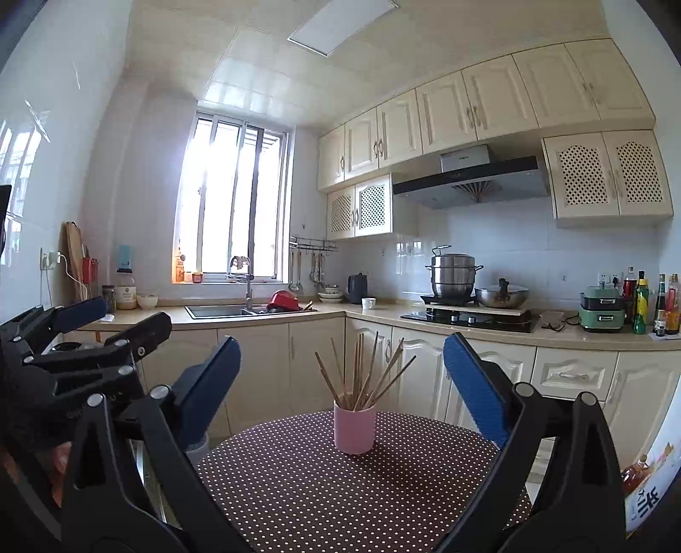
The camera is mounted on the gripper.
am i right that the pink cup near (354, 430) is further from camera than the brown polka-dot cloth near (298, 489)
Yes

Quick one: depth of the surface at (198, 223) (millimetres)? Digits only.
1843

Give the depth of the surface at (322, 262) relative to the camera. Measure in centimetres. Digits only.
248.6

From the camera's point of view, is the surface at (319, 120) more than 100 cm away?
Yes

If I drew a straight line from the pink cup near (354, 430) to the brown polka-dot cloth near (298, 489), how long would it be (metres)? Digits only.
0.166

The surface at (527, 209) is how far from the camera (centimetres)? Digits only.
140.9

